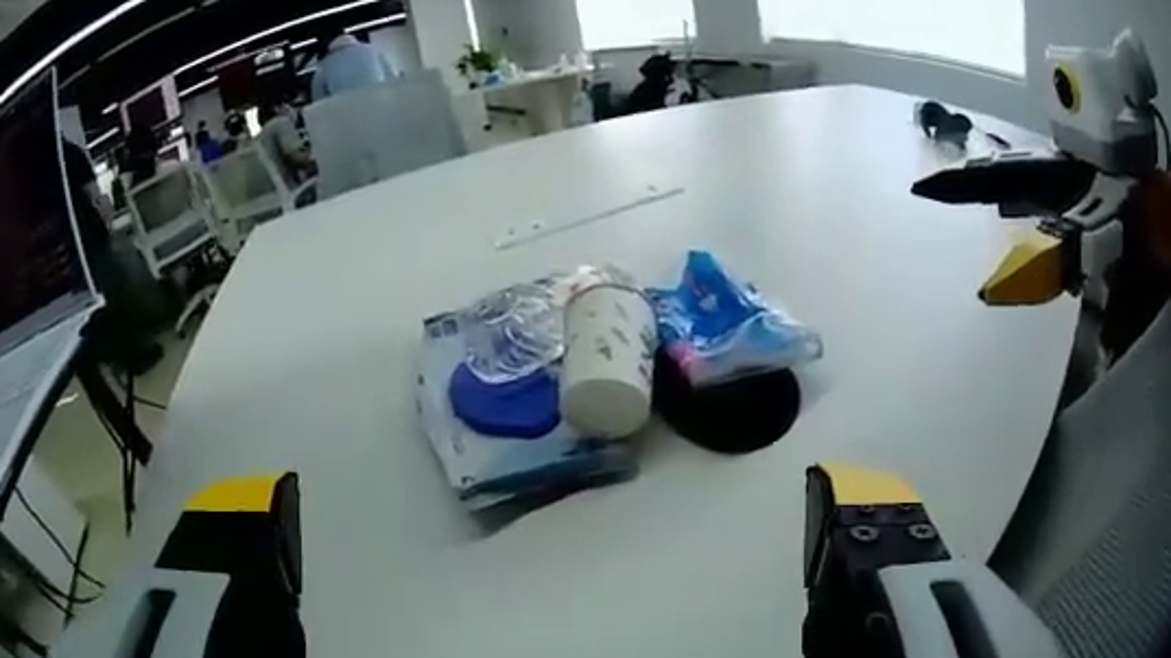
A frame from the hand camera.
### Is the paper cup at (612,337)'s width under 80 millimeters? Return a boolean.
True

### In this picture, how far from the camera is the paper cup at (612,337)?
Roughly 0.267 meters.

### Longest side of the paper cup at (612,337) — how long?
Roughly 0.098 meters.

